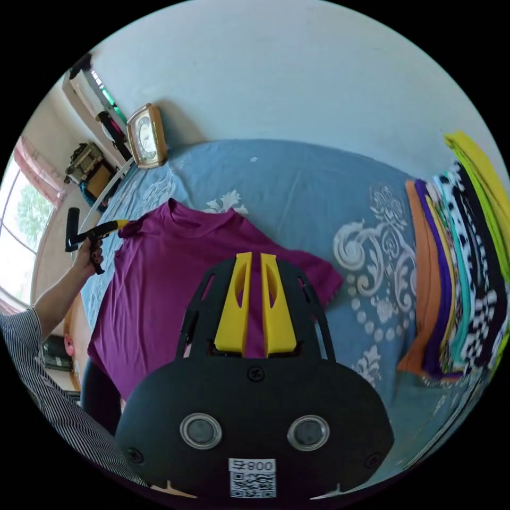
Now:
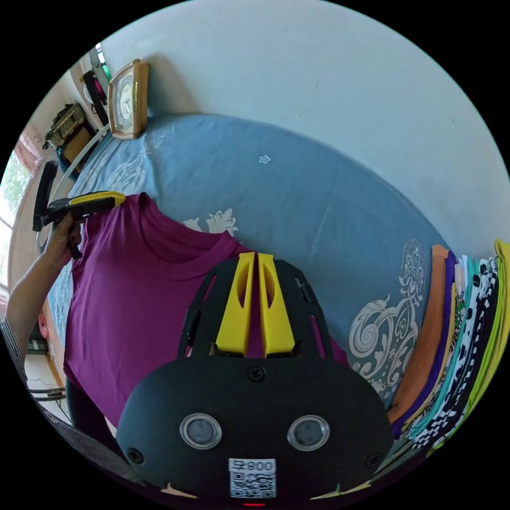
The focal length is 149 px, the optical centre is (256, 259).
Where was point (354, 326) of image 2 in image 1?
[335, 242]
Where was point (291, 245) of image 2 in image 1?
[275, 199]
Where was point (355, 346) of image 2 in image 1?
[341, 258]
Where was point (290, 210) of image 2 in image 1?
[272, 182]
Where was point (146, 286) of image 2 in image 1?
[181, 245]
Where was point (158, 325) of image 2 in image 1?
[187, 268]
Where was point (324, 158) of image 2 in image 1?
[294, 148]
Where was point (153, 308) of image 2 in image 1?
[185, 257]
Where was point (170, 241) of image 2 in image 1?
[198, 213]
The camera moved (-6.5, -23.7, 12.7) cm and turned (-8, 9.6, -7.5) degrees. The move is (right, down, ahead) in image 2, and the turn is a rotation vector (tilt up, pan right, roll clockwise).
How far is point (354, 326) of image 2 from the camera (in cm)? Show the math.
In image 1: (335, 242)
Lens distortion: too large to triangulate
Depth ~ 28.7 cm
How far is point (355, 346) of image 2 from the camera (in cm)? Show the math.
In image 1: (341, 258)
Lens distortion: too large to triangulate
Depth ~ 27.5 cm
